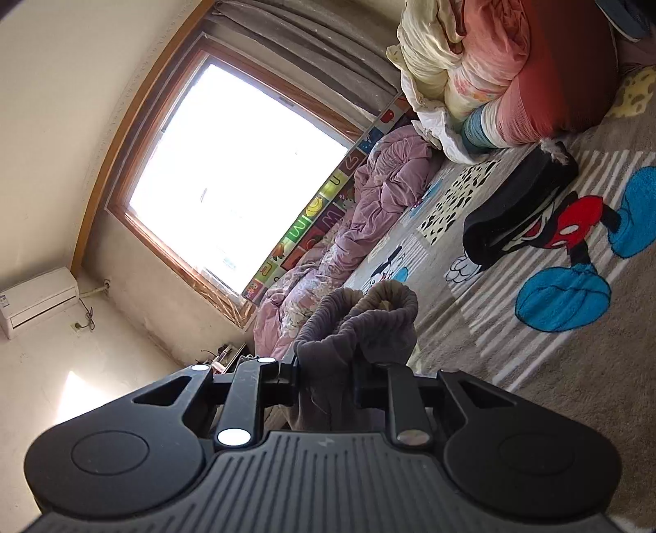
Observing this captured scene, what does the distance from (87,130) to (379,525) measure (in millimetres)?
2417

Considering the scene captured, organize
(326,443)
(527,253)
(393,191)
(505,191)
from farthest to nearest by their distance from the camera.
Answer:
(393,191)
(505,191)
(527,253)
(326,443)

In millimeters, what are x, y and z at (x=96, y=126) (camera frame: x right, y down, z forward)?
(-1599, -1063, 1508)

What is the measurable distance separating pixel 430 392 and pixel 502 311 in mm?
263

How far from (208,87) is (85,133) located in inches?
37.52

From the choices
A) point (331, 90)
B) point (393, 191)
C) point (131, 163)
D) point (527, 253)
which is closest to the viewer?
point (527, 253)

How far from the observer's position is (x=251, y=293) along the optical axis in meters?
1.998

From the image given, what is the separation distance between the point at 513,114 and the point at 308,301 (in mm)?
1285

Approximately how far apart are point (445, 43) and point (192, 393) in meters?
0.612

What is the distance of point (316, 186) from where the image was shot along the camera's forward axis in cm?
184.0

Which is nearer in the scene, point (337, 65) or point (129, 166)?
point (337, 65)

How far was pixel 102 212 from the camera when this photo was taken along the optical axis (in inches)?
81.34

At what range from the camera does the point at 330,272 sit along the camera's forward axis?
4.988ft

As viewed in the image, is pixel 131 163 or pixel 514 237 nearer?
pixel 514 237

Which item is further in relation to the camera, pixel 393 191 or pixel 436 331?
pixel 393 191

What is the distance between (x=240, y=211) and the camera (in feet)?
6.501

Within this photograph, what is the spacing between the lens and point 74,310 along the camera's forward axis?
187.2 cm

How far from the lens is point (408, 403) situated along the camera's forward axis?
2.75 inches

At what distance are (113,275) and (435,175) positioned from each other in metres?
2.575

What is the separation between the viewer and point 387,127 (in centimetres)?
156.4

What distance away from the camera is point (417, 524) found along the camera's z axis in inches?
1.33

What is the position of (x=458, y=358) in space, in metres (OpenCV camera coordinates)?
(0.149, 0.090, 0.306)

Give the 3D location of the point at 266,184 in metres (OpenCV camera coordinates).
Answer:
(-0.375, -0.603, 1.905)
